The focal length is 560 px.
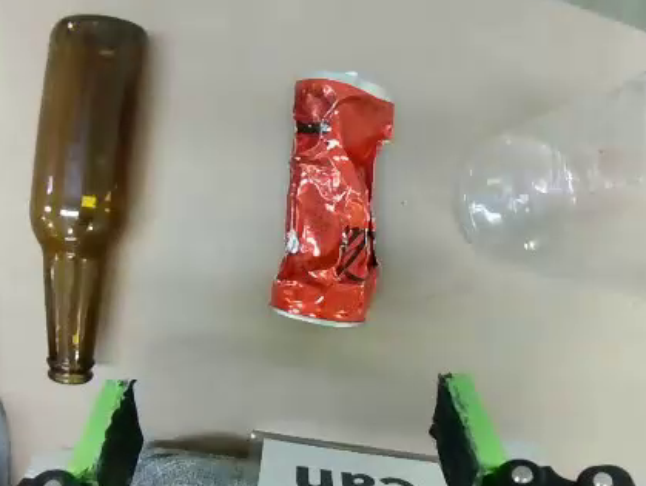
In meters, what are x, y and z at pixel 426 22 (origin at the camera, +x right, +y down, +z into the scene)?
(0.064, -0.132, 0.315)

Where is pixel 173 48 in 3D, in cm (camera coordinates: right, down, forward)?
(-8.6, -11.3, 30.4)

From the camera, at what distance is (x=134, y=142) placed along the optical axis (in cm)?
30.1

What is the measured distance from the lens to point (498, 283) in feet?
1.070

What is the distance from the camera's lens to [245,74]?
1.011 feet

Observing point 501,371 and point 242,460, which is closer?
point 242,460

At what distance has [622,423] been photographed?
342 millimetres

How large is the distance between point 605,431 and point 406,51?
28.6 cm

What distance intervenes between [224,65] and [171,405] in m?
0.203

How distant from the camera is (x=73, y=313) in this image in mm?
275

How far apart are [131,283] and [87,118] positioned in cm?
10.2

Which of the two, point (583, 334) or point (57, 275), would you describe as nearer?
point (57, 275)

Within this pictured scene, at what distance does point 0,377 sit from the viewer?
30.8 centimetres

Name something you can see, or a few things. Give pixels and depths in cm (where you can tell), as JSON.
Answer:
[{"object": "clear container", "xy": [617, 187]}, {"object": "crushed red can", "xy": [327, 199], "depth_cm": 27.9}, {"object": "Can basket", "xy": [187, 485], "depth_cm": 26.8}, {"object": "counter", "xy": [215, 48], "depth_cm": 30.6}, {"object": "brown bottle", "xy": [85, 181], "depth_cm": 26.1}]

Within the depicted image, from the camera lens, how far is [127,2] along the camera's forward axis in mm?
299

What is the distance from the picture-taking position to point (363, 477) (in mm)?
293

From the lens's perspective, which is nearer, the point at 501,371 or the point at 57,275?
the point at 57,275

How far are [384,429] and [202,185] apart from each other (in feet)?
0.596
